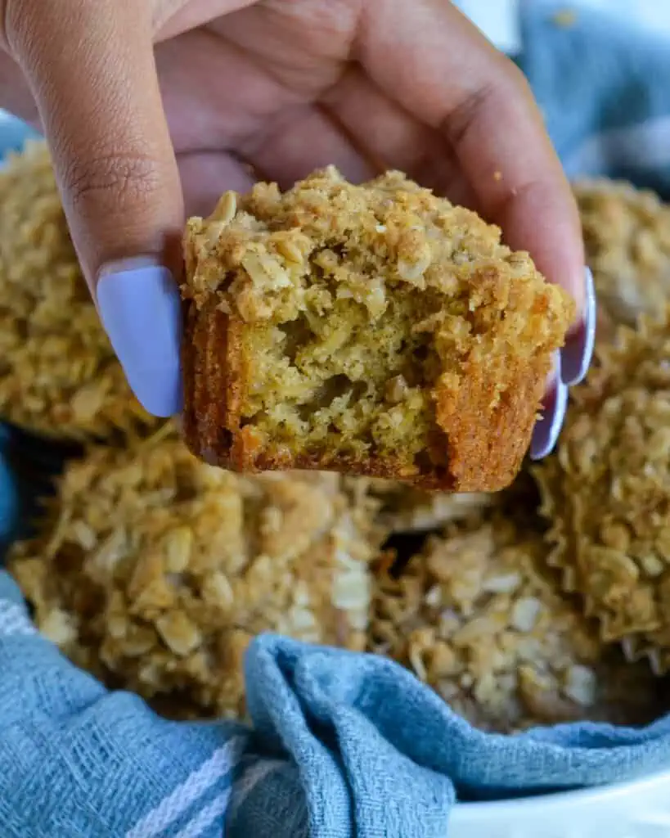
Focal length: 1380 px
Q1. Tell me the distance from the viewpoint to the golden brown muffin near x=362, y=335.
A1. 24.7 cm

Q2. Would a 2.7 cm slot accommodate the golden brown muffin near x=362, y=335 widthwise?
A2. no

